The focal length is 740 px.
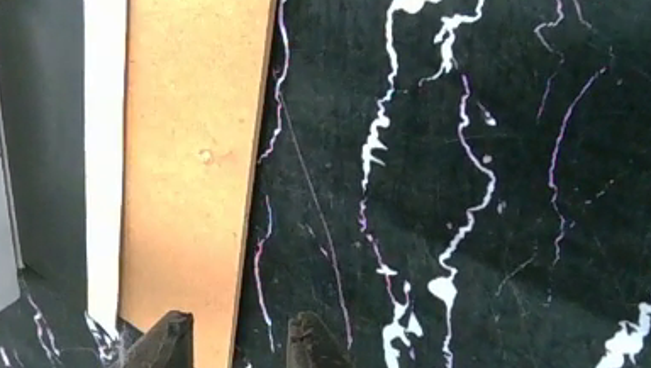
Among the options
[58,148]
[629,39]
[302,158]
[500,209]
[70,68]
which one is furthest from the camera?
[58,148]

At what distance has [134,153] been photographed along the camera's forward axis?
8.19 inches

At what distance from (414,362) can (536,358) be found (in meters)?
0.03

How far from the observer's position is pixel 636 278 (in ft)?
0.48

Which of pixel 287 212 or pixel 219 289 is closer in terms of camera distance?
pixel 287 212

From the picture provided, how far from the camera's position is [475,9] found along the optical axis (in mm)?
143

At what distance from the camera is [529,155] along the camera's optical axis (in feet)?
0.49

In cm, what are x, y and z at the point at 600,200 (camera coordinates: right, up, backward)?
(5.3, -0.4, -14.5)

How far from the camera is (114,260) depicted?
9.20 inches

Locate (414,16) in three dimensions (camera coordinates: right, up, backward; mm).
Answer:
(17, 33, -150)

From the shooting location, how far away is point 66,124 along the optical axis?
0.22 meters

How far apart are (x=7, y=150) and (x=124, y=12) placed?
0.292 ft

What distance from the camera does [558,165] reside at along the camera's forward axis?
0.15 metres

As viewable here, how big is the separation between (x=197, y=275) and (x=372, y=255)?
0.199ft

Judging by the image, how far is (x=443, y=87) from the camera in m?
0.15

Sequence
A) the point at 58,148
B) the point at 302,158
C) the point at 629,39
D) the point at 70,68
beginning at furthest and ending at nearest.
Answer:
the point at 58,148 → the point at 70,68 → the point at 302,158 → the point at 629,39

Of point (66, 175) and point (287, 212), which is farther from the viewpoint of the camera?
point (66, 175)

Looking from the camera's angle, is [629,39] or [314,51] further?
[314,51]

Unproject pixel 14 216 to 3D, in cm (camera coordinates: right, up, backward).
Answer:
(-11.4, -1.2, -26.2)

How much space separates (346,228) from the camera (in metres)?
0.18

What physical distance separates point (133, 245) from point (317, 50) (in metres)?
0.10

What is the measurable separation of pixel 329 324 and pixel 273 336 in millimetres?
24

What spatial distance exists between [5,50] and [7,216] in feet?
0.22
